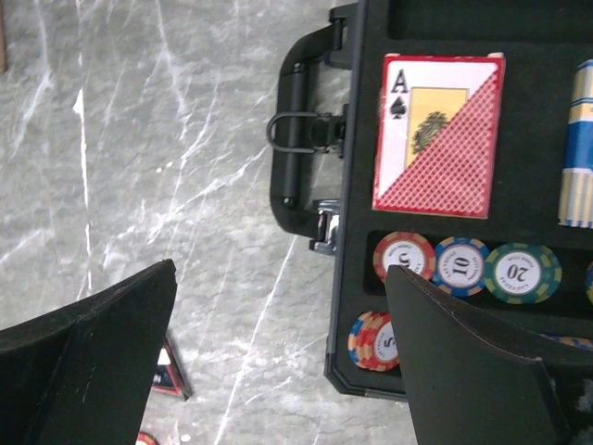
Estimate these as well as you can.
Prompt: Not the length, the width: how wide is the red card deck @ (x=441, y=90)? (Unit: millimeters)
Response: Looks like 64mm.

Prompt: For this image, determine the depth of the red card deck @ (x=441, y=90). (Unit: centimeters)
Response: Its depth is about 22.9cm.

